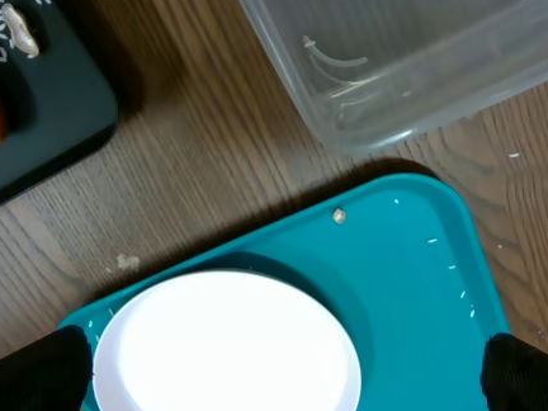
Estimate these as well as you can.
Quick one: depth of the black tray seen at (32, 126)?
[A] 53 cm
[B] 111 cm
[C] 25 cm
C
What's the as-the-crow-flies distance from the point at (525, 379) to the black tray seen at (32, 126)?
[A] 27 cm
[B] 17 cm
A
Estimate the camera's range to the point at (400, 301).
[A] 14 cm
[B] 4 cm
[C] 29 cm
[D] 7 cm
C
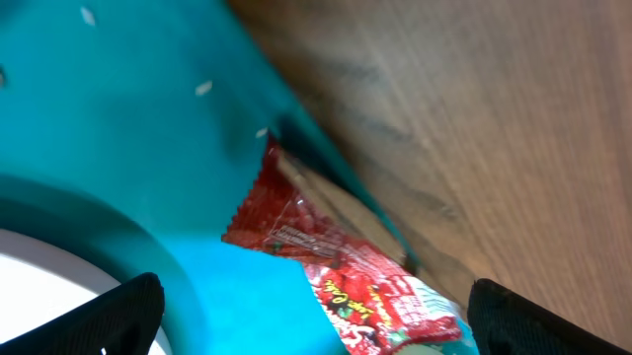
Quick one: depth of the point at (148, 57)?
[A] 11 cm
[B] 20 cm
A
What's the as-the-crow-flies distance from the point at (193, 252) to the red foil wrapper seen at (295, 232)?
[A] 5 cm
[B] 9 cm
[C] 16 cm
[D] 26 cm
A
Estimate the camera's range to the red foil wrapper seen at (295, 232).
[A] 1 cm
[B] 3 cm
[C] 6 cm
[D] 12 cm
D
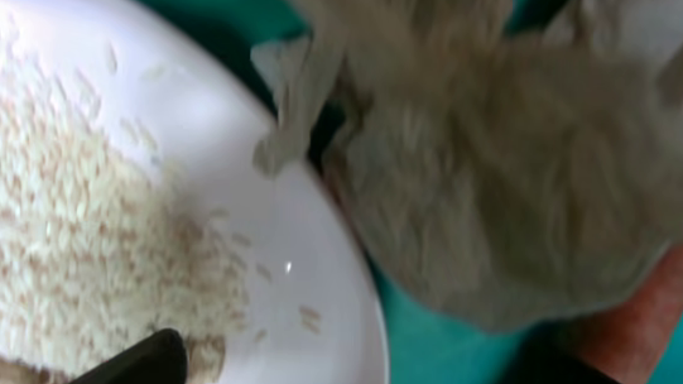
Quick one: depth of the point at (94, 53)?
[A] 1 cm
[B] 5 cm
[C] 9 cm
[D] 2 cm
C
What's the as-the-crow-flies distance from the large white plate seen at (288, 193) to the point at (94, 53)?
[A] 34 cm
[B] 10 cm
[C] 5 cm
[D] 18 cm
C
Estimate the camera's range to the large white plate seen at (288, 193).
[A] 9 cm
[B] 13 cm
[C] 19 cm
[D] 6 cm
A
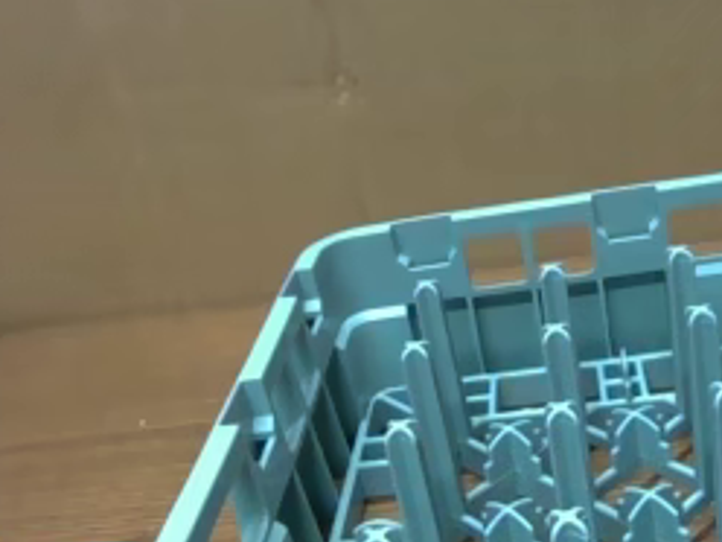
Quick one: depth of the point at (374, 269)?
[A] 92 cm
[B] 11 cm
[C] 23 cm
[D] 46 cm
D
What's the as-the-crow-flies distance from the point at (65, 155) to the point at (112, 426)?
[A] 20 cm
[B] 33 cm
A
Estimate the camera's range to the point at (516, 21).
[A] 99 cm
[B] 56 cm
B
